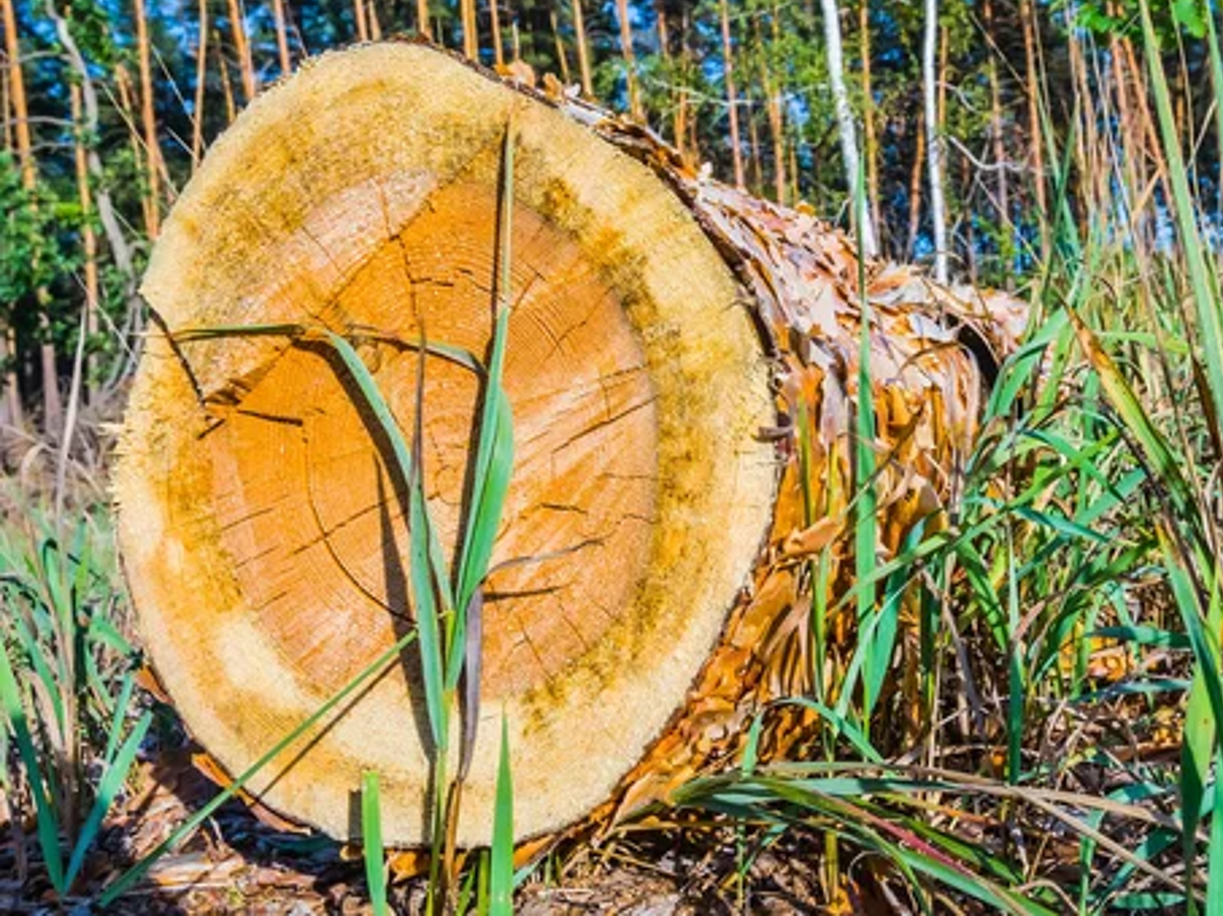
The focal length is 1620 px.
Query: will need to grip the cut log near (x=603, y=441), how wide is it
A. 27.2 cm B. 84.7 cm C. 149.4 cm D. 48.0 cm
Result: D
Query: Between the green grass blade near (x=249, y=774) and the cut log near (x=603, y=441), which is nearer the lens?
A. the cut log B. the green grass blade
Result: B
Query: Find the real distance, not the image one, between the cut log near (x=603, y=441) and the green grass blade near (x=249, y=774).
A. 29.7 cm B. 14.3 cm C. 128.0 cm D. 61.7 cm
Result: A
